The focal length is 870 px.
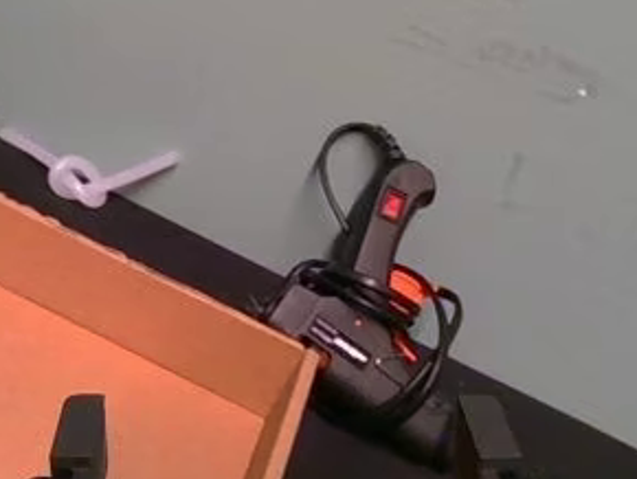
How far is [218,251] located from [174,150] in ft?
0.190

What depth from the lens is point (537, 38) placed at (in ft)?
1.236

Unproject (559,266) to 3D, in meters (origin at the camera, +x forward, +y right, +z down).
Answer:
(0.422, 0.113, 0.012)

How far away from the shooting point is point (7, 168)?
1.435 ft

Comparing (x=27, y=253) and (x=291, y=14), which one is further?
(x=291, y=14)

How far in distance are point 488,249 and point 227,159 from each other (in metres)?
0.136

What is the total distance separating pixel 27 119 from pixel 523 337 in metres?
0.281

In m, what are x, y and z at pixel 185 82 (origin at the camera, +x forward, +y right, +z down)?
(0.421, -0.066, -0.078)

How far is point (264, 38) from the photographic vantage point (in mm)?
402

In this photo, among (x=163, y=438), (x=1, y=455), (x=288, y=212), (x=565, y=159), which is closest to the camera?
(x=1, y=455)

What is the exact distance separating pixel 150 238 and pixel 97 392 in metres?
0.118

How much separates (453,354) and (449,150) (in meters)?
0.112

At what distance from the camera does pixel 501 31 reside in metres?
0.378

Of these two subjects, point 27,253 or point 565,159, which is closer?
point 27,253

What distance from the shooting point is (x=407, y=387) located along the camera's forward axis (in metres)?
0.364

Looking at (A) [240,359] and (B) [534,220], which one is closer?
(A) [240,359]

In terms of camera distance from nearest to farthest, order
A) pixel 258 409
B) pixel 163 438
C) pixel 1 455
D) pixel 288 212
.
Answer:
1. pixel 1 455
2. pixel 163 438
3. pixel 258 409
4. pixel 288 212

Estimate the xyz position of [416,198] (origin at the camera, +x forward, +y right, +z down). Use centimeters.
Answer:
(39.8, 4.4, -1.9)

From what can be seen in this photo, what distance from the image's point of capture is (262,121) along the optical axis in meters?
0.422

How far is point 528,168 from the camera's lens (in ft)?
1.325

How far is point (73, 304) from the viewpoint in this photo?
0.358 m

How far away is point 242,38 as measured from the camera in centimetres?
40.5

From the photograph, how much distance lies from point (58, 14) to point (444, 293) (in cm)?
23.4
